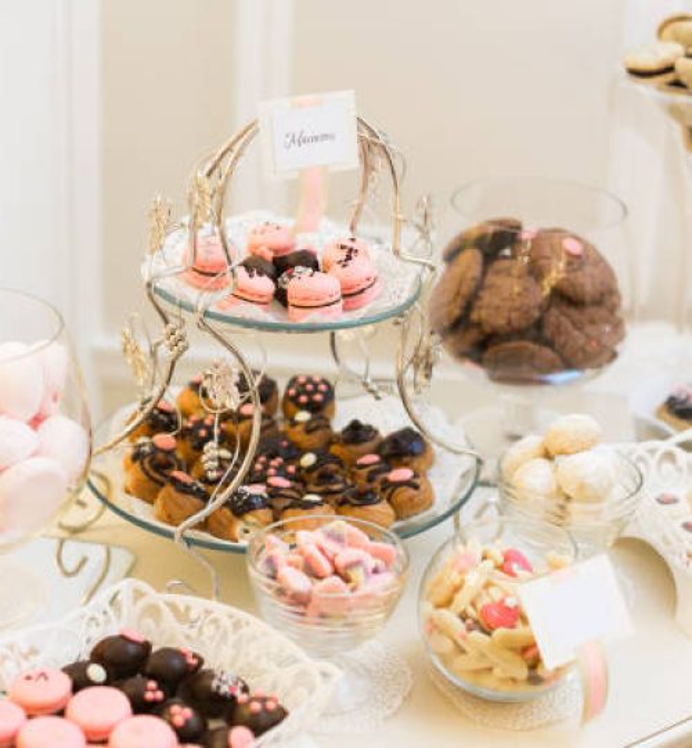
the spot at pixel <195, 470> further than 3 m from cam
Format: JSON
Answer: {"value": false}
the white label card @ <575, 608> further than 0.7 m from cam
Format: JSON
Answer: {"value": true}
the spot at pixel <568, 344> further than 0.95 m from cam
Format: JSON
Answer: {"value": true}
